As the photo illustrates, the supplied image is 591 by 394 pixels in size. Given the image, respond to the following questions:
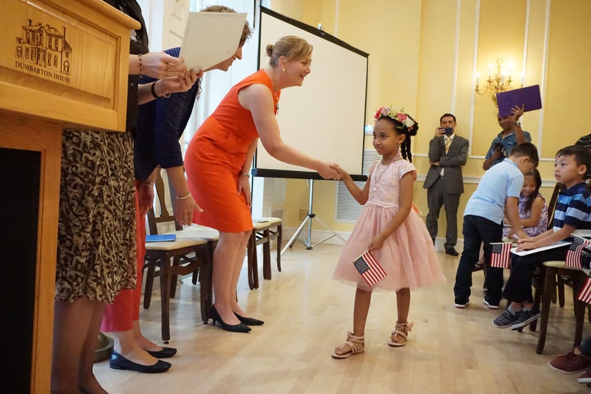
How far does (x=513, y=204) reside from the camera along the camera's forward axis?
3.10 meters

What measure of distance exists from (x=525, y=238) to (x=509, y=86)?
3737mm

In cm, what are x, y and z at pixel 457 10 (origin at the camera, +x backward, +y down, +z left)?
(-606, -218, -189)

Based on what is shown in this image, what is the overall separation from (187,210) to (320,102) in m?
3.42

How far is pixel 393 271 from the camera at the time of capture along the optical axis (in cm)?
222

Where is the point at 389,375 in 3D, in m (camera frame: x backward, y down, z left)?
(-2.01, 0.69, -0.37)

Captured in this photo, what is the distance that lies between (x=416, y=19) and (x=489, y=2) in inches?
33.2

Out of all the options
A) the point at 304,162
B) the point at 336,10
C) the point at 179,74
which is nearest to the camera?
the point at 179,74

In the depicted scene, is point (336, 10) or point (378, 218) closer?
point (378, 218)

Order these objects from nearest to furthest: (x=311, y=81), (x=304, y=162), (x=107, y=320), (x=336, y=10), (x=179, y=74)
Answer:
(x=179, y=74), (x=107, y=320), (x=304, y=162), (x=311, y=81), (x=336, y=10)

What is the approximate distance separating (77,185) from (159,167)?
1226mm

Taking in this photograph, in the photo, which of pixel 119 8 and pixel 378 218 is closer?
pixel 119 8

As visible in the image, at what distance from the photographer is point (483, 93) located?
5977 millimetres

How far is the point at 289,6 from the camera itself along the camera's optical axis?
5860mm

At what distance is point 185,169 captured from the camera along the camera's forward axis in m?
2.40

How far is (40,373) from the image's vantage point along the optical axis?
0.88 m

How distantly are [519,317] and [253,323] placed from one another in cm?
140

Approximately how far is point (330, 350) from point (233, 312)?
0.61 metres

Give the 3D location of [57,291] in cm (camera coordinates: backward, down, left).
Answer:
(-117, 21, 54)

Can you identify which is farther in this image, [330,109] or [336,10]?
[336,10]

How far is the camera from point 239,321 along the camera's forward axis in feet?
8.44

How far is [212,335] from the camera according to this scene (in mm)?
2415

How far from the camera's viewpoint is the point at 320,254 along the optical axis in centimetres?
532
